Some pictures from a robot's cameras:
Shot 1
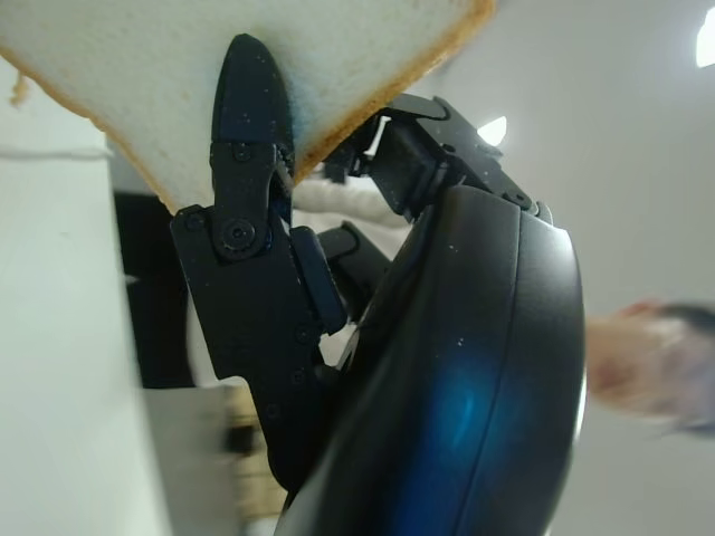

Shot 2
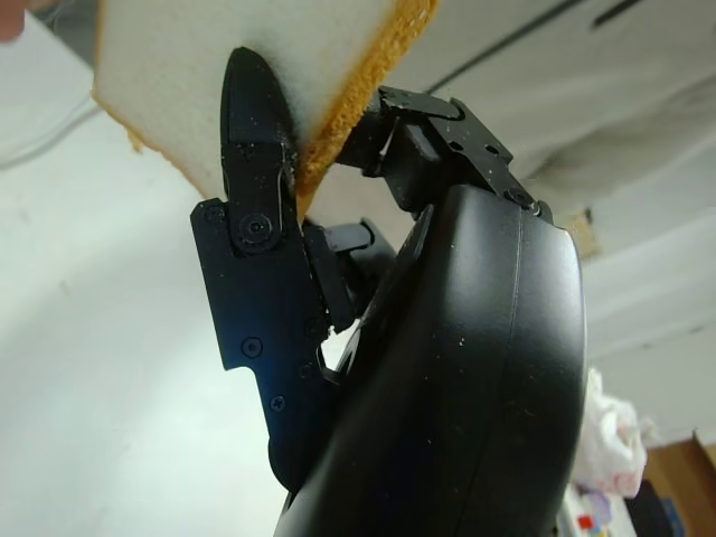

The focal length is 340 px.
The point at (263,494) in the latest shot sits 36.6 cm from the camera.
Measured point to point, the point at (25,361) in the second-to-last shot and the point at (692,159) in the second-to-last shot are 193.1 cm apart.
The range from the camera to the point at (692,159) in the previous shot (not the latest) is 125.0 cm.
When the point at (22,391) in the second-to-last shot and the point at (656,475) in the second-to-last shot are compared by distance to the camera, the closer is the point at (22,391) in the second-to-last shot.
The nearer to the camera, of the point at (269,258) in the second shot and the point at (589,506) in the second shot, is the point at (269,258) in the second shot.
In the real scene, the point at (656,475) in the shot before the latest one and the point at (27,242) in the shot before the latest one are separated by 198.6 cm, point to point.
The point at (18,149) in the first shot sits 27.9 cm from the camera.
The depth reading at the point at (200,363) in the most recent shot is 37.2 cm.
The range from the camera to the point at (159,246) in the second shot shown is 39.0 cm.
